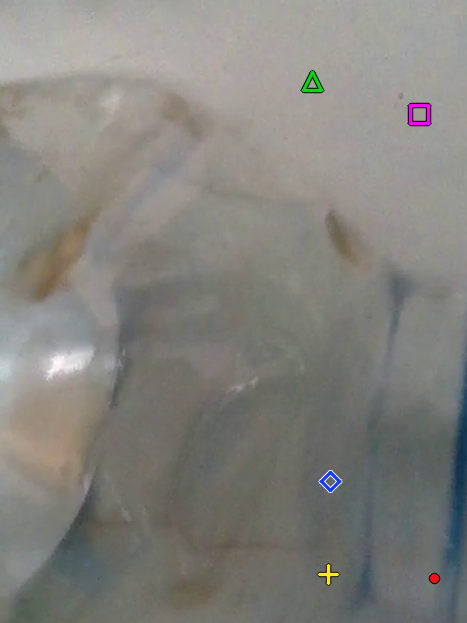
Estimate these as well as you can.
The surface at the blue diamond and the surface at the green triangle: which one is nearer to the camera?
The surface at the blue diamond.
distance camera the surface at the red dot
7cm.
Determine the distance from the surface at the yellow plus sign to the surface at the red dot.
1cm.
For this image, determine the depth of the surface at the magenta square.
9cm.
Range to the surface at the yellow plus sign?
7cm.
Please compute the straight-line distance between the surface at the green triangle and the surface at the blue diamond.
7cm.
